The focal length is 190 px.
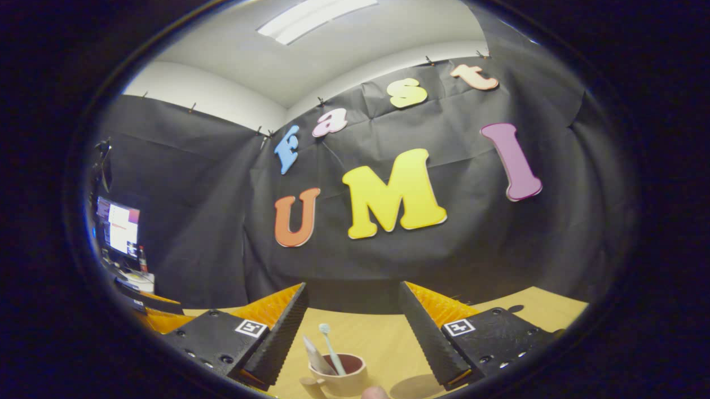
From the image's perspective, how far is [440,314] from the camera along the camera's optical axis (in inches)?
3.23

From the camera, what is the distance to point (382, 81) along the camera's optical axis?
0.87m

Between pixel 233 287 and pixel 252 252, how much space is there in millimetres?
336

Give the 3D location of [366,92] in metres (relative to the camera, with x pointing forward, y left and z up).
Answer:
(0.907, -0.070, 0.718)

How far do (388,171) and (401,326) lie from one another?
0.62m

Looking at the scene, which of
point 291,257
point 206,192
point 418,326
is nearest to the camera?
point 418,326

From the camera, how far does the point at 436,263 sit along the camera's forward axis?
1.568 feet

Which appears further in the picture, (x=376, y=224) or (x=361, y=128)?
(x=361, y=128)

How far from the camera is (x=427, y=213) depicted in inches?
21.24

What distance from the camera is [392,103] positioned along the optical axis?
2.579 feet

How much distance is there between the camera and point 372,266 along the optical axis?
580mm

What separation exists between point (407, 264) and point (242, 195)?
1.24 m

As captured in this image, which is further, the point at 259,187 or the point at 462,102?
the point at 259,187

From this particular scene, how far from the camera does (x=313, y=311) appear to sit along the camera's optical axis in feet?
2.06

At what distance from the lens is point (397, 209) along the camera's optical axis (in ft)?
1.97

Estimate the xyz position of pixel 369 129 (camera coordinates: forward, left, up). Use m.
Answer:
(0.810, -0.069, 0.379)

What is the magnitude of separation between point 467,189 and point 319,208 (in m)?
0.60

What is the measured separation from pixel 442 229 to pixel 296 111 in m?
2.26

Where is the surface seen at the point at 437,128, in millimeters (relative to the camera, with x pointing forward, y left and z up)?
(615, -322, 320)

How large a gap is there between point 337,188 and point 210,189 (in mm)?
985

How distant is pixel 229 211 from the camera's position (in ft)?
3.54

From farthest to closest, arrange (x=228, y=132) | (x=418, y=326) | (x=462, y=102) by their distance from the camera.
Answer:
(x=228, y=132), (x=462, y=102), (x=418, y=326)

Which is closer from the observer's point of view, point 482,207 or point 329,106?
point 482,207
